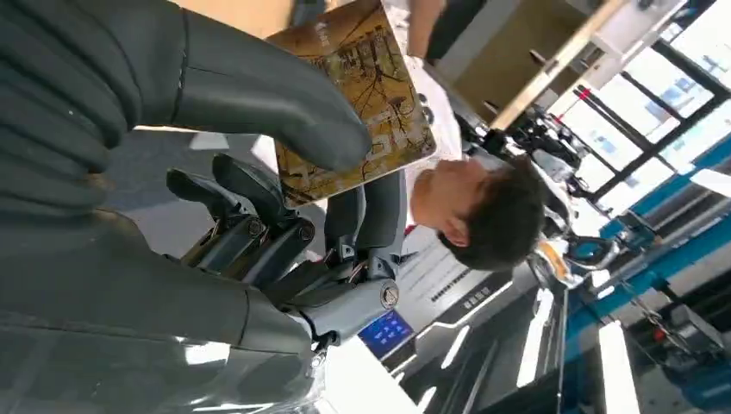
What's farther from the viewpoint: the point at <614, 33> or the point at <706, 395>? point at <614, 33>
how about the point at <703, 396>, is it farther than 1.1 m from the camera
Answer yes or no. Yes
How far are the point at <706, 395> and the point at <578, 268> from each other? (Unit: m) 0.74
What's the depth of the point at <578, 268> in this frame? (Unit: m) 2.00
How far apart, point to point, are the point at <614, 33> and the point at <703, 396>? (Unit: m) 2.16
